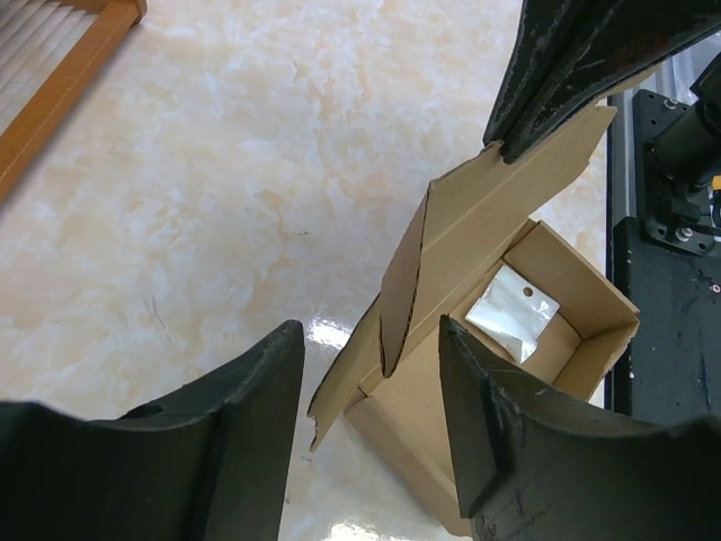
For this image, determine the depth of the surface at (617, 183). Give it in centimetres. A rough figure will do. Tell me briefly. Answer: Close to 42 centimeters.
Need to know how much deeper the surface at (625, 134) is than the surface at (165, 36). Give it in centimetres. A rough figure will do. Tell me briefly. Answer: by 7 centimeters
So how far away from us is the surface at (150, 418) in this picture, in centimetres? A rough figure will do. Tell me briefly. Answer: 6 centimeters, roughly.
